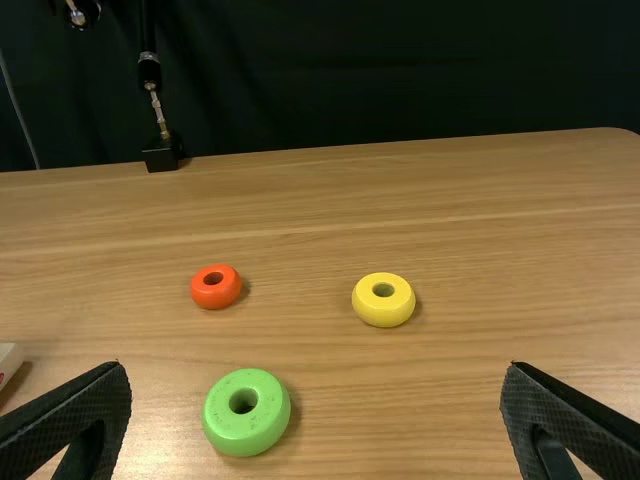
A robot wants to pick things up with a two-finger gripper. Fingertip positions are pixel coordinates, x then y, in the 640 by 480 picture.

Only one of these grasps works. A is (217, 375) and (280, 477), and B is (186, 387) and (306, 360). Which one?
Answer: A

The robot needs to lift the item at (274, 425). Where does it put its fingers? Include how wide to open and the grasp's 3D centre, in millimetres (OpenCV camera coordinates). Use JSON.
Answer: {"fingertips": [[189, 442], [304, 394]], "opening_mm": 75, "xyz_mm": [-40, 110, 240]}

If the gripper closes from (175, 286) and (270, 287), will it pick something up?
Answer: Yes

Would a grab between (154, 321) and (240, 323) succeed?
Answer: No

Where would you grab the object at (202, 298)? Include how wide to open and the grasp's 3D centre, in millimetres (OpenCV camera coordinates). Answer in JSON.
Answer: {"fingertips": [[181, 303], [253, 281]], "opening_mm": 64, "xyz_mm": [-83, 44, 339]}

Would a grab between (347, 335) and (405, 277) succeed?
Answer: Yes

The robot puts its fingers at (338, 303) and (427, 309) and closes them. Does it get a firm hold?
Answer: Yes

